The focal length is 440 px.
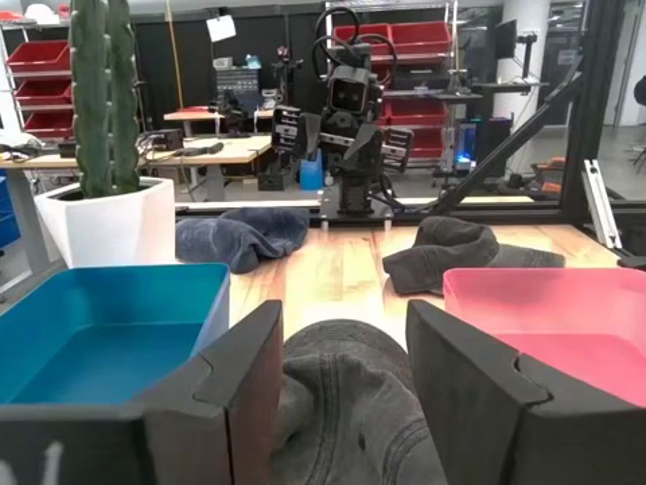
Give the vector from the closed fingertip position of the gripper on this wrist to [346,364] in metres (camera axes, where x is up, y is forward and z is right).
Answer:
(-0.065, 0.194, 0.010)

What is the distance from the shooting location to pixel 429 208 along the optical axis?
2.620 feet

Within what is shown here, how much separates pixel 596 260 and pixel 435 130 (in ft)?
10.238

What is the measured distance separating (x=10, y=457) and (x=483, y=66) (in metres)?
3.971

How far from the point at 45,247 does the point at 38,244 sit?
1.62 inches

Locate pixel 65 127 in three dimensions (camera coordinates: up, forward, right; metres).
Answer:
(0.986, 3.640, -2.211)

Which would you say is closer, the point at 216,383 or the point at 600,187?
the point at 216,383

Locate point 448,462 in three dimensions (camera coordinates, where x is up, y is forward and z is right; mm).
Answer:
(-42, 84, 24)

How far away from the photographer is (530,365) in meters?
0.071

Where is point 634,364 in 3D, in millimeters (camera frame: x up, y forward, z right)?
(-111, 401, 283)

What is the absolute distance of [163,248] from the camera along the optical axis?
0.512m

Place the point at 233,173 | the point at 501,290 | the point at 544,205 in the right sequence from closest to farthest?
1. the point at 501,290
2. the point at 544,205
3. the point at 233,173

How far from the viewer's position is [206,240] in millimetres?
633

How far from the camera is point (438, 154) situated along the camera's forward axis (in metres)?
3.602

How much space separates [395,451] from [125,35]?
1.527ft

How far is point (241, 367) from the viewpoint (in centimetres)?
7.1

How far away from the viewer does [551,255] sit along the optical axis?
1.817ft

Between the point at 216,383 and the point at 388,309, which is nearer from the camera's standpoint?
the point at 216,383

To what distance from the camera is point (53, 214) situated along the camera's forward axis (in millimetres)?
448

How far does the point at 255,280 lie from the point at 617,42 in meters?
0.644

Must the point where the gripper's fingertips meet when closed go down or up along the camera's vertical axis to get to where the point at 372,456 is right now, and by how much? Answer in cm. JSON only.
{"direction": "down", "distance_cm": 10.9}

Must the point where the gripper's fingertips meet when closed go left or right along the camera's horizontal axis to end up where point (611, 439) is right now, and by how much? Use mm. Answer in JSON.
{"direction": "right", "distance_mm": 23}

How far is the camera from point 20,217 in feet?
8.206

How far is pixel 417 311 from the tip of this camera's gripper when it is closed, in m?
0.019

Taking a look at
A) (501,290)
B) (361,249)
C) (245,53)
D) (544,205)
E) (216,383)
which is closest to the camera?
(216,383)

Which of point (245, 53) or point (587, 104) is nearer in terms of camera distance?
point (587, 104)

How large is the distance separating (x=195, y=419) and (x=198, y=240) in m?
0.614
